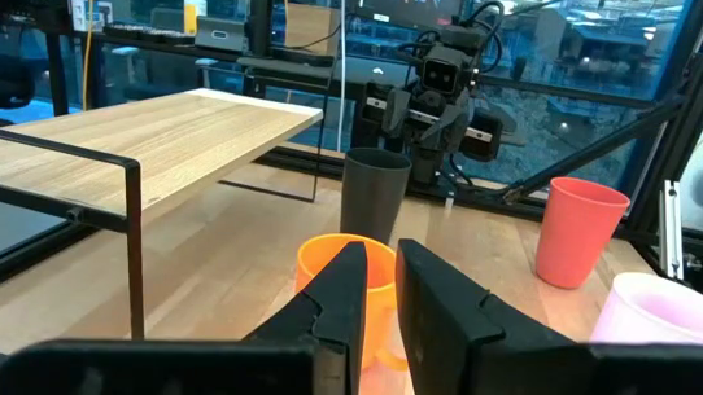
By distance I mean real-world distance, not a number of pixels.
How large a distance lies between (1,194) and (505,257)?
0.561m

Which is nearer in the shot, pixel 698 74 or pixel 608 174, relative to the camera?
pixel 698 74

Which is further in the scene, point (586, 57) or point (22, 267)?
point (586, 57)

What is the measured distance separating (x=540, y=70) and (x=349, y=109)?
71.36 inches

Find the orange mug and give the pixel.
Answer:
(378,312)

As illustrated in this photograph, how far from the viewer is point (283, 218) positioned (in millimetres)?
615

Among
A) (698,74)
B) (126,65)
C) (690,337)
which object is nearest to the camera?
(690,337)

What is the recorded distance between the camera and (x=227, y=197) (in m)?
0.651

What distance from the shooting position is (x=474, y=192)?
77.5cm

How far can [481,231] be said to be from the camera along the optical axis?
66.9cm

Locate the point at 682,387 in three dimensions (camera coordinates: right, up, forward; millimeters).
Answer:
(28, -16, 36)

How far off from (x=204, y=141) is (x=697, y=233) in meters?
0.822

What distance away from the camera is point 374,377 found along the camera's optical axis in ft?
1.169

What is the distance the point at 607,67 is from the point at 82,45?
296.5cm

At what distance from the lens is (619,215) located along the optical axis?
49.1cm

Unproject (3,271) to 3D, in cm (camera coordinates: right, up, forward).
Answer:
(-34.5, -7.3, 40.6)

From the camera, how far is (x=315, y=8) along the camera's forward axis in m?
1.267

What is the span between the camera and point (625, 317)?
1.154 feet
